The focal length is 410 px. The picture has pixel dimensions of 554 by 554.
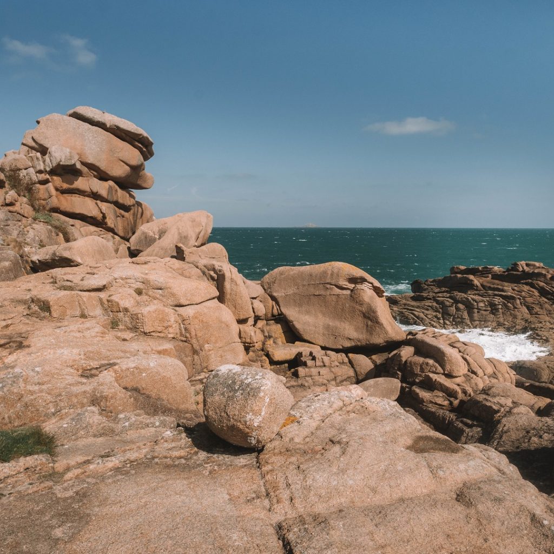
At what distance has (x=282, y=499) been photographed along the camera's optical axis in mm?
5777

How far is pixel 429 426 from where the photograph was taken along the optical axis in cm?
1464

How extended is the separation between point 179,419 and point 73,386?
2.40m

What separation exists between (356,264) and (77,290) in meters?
70.4

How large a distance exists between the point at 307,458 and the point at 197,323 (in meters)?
8.24

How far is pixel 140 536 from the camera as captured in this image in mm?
4867

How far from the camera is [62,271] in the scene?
1432 centimetres

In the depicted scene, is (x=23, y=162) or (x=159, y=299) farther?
(x=23, y=162)

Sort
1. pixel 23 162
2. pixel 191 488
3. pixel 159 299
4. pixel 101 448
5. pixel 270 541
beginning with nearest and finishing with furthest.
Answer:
1. pixel 270 541
2. pixel 191 488
3. pixel 101 448
4. pixel 159 299
5. pixel 23 162

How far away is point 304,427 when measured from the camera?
765cm

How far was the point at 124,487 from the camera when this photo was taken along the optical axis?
5.91 meters

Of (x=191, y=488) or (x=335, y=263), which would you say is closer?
(x=191, y=488)

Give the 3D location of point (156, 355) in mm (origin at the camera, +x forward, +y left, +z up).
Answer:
(10898, 3215, -2078)

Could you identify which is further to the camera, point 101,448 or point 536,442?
point 536,442

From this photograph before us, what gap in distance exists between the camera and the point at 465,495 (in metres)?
6.03

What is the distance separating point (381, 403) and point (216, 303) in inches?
317

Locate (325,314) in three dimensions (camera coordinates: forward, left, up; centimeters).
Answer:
(1897, -227, -174)

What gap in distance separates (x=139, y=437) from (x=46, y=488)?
6.78 ft

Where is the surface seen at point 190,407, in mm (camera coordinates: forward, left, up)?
(9922, 2089, -3149)

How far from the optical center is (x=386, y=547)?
4.95 metres

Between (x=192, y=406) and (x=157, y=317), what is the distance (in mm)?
4195

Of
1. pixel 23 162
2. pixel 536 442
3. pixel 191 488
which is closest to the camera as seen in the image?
pixel 191 488

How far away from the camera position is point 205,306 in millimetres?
14711
